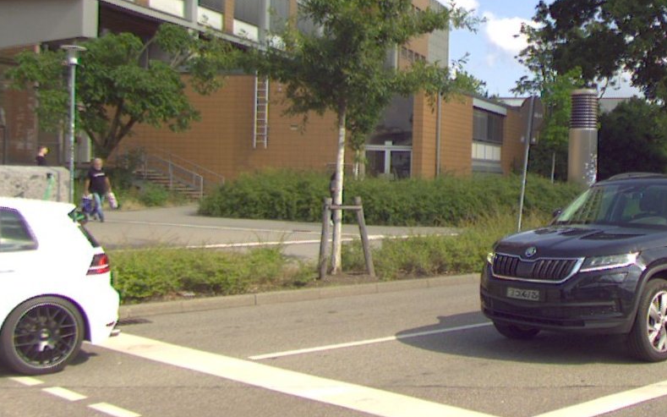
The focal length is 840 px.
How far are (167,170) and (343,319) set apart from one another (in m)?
26.4

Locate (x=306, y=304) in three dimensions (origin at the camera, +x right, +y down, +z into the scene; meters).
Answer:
(-0.32, 1.18, 10.83)

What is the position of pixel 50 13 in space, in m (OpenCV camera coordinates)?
(-10.36, -6.98, 32.42)

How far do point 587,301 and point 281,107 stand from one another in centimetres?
751

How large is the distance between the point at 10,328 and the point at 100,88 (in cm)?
2475

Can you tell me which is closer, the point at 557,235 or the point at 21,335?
the point at 21,335

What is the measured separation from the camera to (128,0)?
35163 mm

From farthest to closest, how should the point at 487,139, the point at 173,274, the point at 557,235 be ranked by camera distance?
the point at 487,139 > the point at 173,274 > the point at 557,235

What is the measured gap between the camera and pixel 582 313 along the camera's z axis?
686cm

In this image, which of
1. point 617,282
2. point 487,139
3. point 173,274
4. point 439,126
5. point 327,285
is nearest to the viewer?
point 617,282

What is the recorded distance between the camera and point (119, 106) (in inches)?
1145

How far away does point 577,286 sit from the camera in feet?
22.5

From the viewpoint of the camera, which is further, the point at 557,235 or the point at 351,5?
the point at 351,5

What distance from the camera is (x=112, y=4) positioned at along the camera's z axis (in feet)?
111

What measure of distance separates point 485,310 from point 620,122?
151 feet

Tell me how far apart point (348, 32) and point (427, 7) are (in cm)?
163

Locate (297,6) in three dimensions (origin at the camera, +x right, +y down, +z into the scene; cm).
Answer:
(-49, -279, 1208)

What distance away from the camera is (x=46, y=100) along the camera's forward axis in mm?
29268

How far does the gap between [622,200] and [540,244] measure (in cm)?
265

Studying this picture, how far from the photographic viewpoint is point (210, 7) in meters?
40.8

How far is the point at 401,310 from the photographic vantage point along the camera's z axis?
33.6 feet

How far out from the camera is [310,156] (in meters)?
33.2

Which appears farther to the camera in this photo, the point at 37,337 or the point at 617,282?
the point at 37,337
